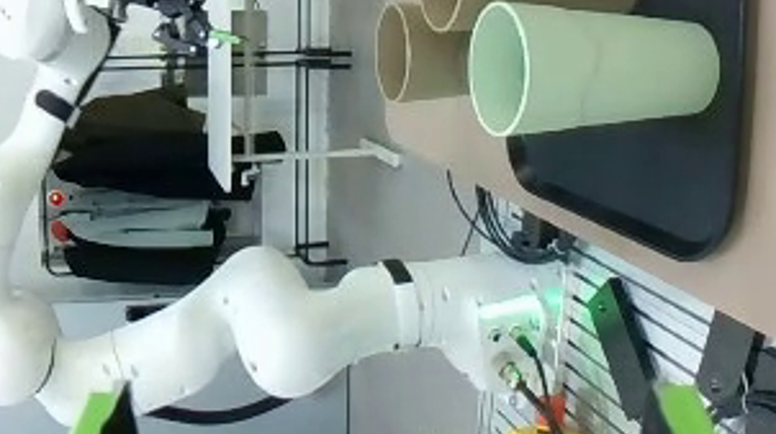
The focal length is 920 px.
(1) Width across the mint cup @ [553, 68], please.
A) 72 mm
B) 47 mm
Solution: A) 72 mm
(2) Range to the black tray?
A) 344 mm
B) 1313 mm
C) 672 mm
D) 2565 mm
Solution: C) 672 mm
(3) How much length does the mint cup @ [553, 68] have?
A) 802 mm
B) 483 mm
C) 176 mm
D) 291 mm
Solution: C) 176 mm
